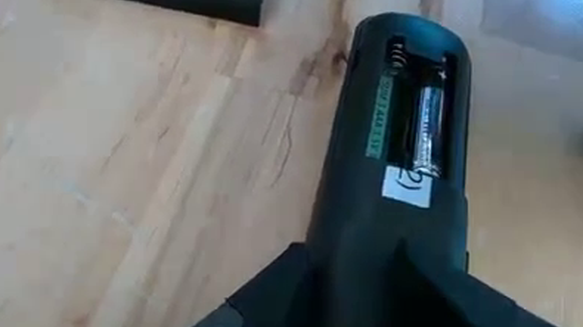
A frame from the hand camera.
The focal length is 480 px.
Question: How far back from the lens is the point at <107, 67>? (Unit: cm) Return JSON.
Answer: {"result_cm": 16}

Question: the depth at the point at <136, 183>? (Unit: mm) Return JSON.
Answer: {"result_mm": 142}

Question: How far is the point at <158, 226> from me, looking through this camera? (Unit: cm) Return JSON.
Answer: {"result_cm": 14}

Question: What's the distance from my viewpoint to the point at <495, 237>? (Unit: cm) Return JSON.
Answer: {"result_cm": 14}

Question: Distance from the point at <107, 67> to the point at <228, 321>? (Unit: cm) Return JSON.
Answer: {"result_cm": 12}

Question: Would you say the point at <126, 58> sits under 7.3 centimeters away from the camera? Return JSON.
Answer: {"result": false}

